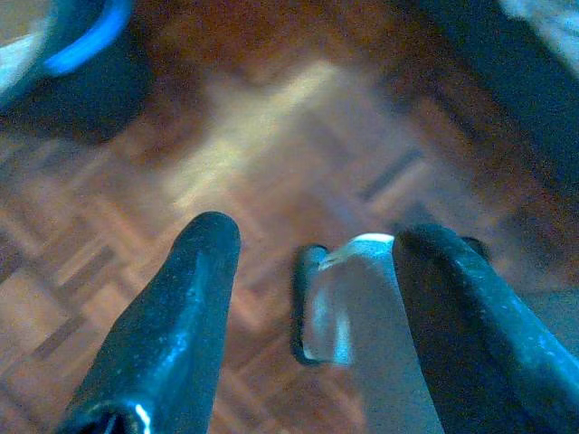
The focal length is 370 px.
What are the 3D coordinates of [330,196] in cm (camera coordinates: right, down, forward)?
(7.4, -3.7, 65.5)

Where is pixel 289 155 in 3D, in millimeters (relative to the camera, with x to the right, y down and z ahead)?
(-1, -112, 652)

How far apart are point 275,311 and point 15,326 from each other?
0.482 m

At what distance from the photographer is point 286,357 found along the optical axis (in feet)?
2.152

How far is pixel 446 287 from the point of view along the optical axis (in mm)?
71

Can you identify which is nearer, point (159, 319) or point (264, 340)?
point (159, 319)

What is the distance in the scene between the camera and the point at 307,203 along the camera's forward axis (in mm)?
655

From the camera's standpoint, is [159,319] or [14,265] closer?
[159,319]

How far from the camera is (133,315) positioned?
0.060 metres

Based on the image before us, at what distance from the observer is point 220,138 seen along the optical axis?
652mm

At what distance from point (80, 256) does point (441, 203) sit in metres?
0.665

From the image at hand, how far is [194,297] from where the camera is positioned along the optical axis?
63 mm

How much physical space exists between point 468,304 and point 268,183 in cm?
59.9

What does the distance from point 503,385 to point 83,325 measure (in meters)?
0.756

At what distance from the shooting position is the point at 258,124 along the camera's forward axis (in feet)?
2.135

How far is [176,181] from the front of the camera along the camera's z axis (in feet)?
2.148

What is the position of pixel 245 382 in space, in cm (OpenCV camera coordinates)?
(-7.9, 29.9, 66.0)

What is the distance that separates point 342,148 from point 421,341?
0.589 m

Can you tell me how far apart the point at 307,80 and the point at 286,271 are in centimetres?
34.5

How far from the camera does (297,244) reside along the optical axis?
656 millimetres

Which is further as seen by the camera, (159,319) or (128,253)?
(128,253)
